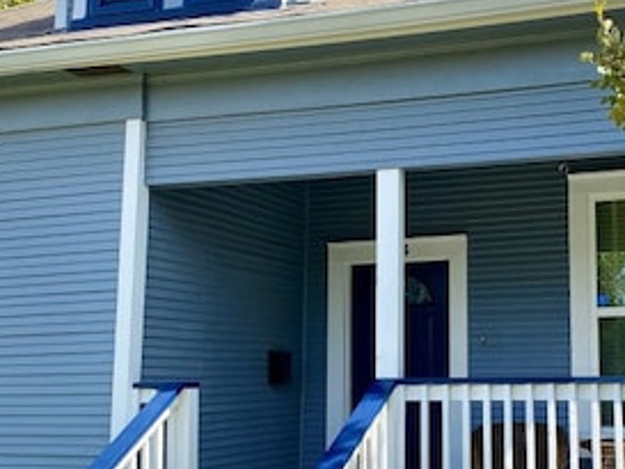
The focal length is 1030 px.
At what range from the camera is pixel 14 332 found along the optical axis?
7.13 meters

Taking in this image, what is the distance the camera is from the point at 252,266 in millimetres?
7751

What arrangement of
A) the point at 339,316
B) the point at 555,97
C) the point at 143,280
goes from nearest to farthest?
the point at 555,97 < the point at 143,280 < the point at 339,316

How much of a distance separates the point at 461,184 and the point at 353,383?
1.80 meters

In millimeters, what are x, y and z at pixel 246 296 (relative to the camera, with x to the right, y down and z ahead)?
(-478, 458, 7651)

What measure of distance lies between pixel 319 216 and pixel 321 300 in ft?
2.27

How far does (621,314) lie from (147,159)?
3294mm

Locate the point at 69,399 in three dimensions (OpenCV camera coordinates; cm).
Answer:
(-156, 108, 687)

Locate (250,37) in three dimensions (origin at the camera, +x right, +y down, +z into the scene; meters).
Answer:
(-0.36, -1.17, 6.27)

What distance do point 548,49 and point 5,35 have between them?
5.00 meters

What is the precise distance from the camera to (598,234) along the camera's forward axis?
6.84m

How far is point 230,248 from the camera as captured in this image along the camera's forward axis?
7.55 metres

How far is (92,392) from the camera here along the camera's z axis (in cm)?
681

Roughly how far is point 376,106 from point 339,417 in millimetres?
2852

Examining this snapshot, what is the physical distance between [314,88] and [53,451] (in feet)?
9.53

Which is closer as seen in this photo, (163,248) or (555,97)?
(555,97)

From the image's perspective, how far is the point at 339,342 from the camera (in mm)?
8106

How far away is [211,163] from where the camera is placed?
263 inches

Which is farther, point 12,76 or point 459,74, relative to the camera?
point 12,76

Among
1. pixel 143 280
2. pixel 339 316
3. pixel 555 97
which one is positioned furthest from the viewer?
pixel 339 316

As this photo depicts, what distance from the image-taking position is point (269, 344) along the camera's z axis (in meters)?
7.86

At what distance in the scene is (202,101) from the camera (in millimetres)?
6754

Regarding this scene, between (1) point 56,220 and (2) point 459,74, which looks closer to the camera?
(2) point 459,74
